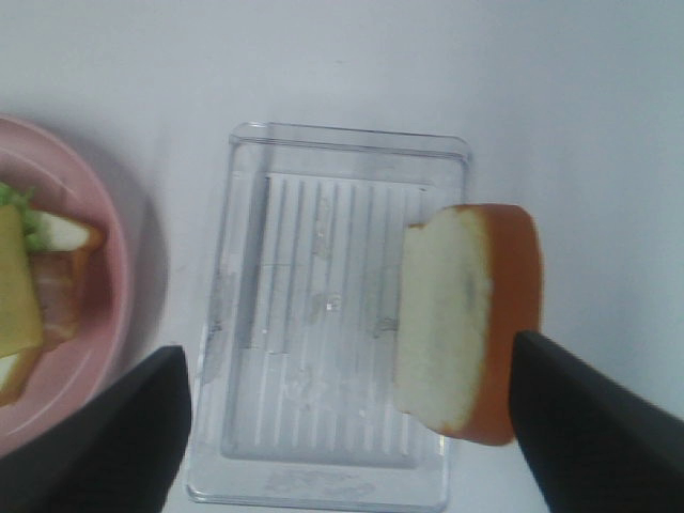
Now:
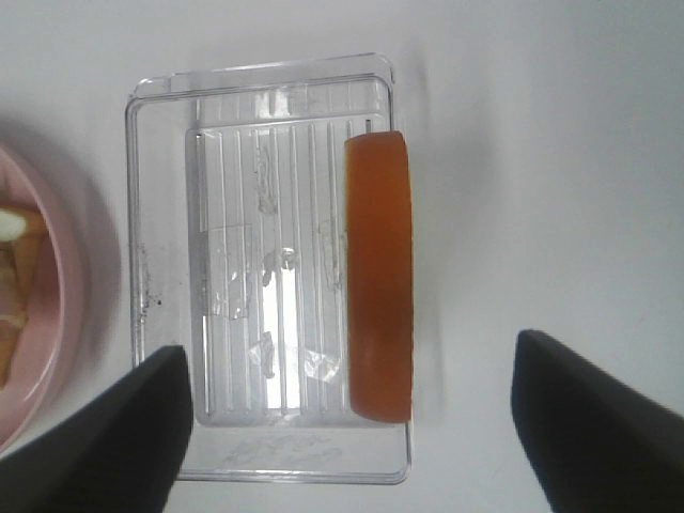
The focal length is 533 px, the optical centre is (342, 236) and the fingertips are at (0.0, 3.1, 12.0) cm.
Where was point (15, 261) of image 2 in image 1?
[72, 271]
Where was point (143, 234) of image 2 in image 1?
[222, 261]
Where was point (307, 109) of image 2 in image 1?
[376, 172]
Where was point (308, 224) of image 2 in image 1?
[358, 273]
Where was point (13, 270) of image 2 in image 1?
[70, 281]
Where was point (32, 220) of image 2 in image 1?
[93, 234]
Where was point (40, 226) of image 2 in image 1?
[98, 240]
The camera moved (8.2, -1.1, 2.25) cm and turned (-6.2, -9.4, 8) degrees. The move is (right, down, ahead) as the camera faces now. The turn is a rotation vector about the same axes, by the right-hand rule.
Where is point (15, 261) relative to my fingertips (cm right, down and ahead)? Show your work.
Match in image 1: (72, 271)
Lens distortion: small
Corrected for the turn = (72, 271) rotated by (6.2, 9.4, -8) degrees = (178, 242)
Disparity in x = 178 - 15 = 163 px
Pixels from centre = 178 - 342 = -164 px
Depth = (focal length × move right - pixels from centre × move ahead) / disparity = (533 × 8.2 - (-164) × 2.25) / 163 = (4370.6 - (-369)) / 163 = 4739.6 / 163 = 29.1 cm
Right of the camera ≈ -17.6 cm
Down from the camera ≈ 1.3 cm
Offset = (right, down, depth) - fingertips = (-17.6, 1.3, 29.1) - (0.0, 3.1, 12.0) = (-17.6, -1.8, 17.1) cm
Between the fingers? no
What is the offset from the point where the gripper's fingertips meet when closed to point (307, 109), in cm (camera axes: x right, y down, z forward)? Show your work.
Match in image 1: (376, 172)
Lens distortion: small
Corrected for the turn = (376, 172) rotated by (6.2, 9.4, -8) degrees = (453, 100)
Disparity in x = 453 - 307 = 146 px
Pixels from centre = 453 - 342 = 111 px
Depth = (focal length × move right - pixels from centre × move ahead) / disparity = (533 × 8.2 - 111 × 2.25) / 146 = (4370.6 - 249.75) / 146 = 4120.85 / 146 = 28.2 cm
Right of the camera = (x - centre x) × depth / focal length = (307 - 342) × 28.2 / 533 = -1.9 cm
Down from the camera = (y - centre y) × depth / focal length = (109 - 236) × 28.2 / 533 = -6.7 cm
Offset = (right, down, depth) - fingertips = (-1.9, -6.7, 28.2) - (0.0, 3.1, 12.0) = (-1.9, -9.8, 16.2) cm
Between the fingers? no
